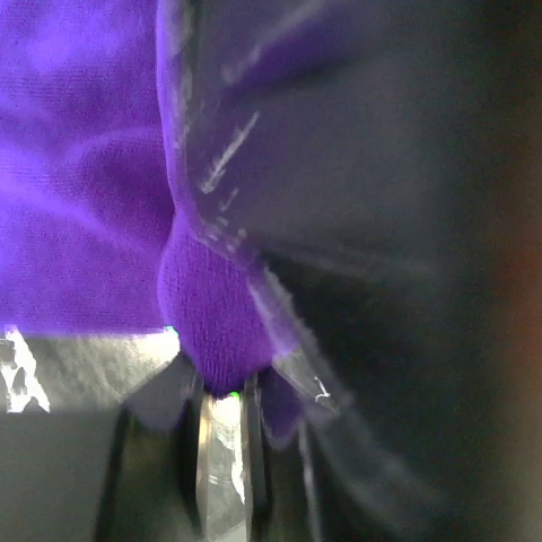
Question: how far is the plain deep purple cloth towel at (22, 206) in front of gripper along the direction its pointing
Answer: approx. 4.7 centimeters

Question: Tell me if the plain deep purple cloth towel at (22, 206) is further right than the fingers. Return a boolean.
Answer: false

